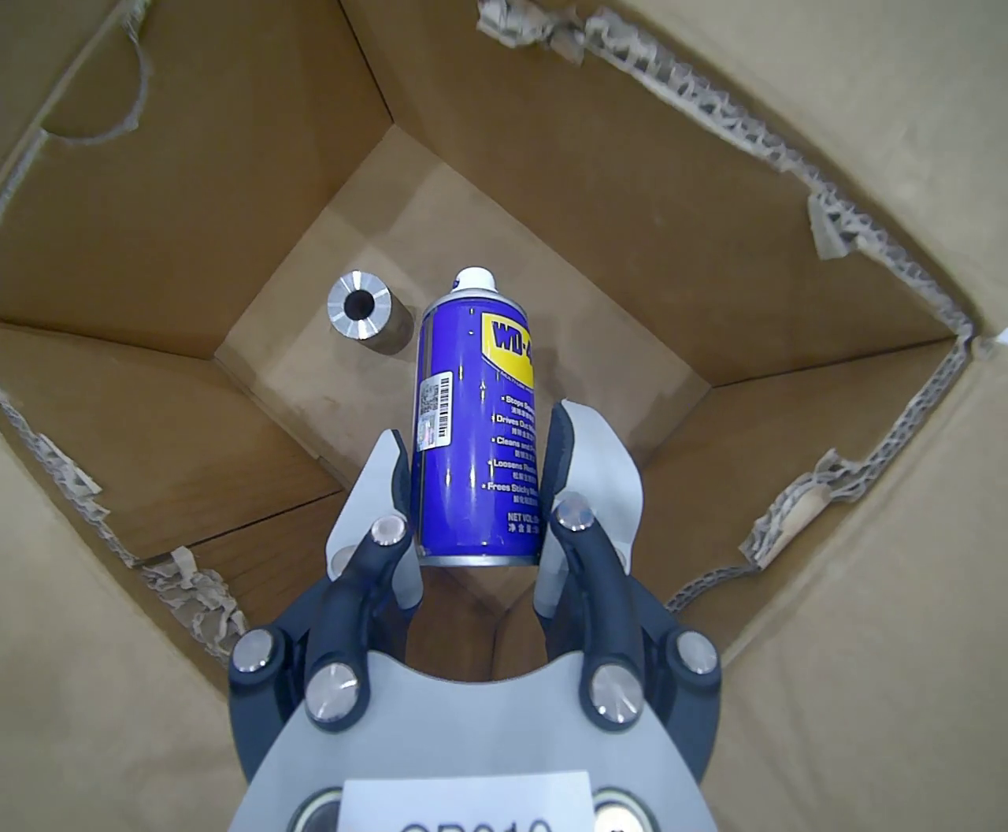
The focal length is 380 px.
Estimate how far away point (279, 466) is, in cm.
23.6
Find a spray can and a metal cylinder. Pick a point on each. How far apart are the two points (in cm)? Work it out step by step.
Spray can: at (474, 503), depth ≈ 9.8 cm
Metal cylinder: at (365, 313), depth ≈ 22.7 cm
Difference in the image plane ≈ 11.0 cm
Depth difference = 22.7 − 9.8 = 12.9 cm
Distance = √(difference in the image plane² + depth difference²) = √(11.0² + 12.9²) = 17.0 cm
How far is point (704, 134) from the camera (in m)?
0.10
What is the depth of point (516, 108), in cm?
15.5
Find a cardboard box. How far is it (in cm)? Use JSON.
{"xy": [205, 163], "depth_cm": 18.4}
